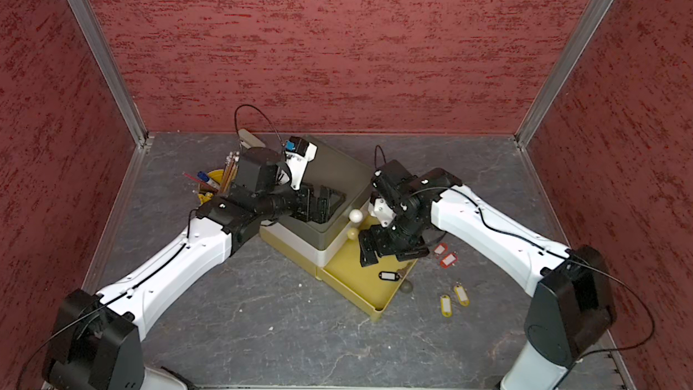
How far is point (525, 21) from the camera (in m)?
0.98
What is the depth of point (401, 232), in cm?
71.5
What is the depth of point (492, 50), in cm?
104.0
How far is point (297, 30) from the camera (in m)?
1.00
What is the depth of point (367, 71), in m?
1.09
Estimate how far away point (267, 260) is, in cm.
96.6
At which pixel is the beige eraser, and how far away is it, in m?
(244, 137), 1.184 m
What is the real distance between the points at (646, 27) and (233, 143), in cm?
102.4
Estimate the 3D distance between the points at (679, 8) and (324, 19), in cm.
69.7
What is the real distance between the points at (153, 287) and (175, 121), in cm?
85.4
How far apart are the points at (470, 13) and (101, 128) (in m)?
0.98
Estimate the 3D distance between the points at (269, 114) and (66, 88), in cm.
53.0
